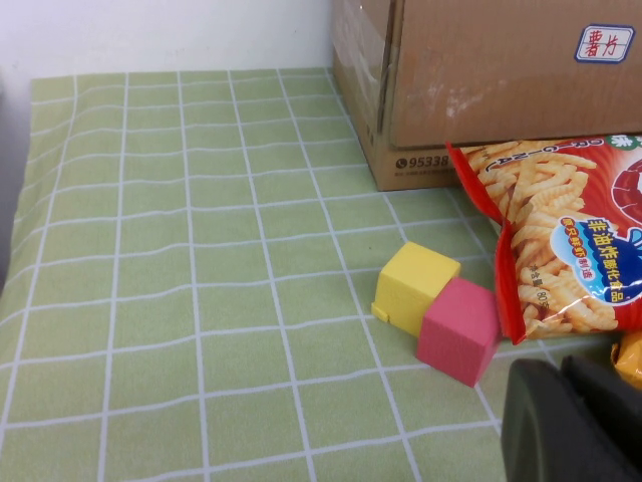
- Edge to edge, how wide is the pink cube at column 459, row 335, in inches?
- 1.6in
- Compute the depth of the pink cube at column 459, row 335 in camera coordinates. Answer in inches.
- 12.5in
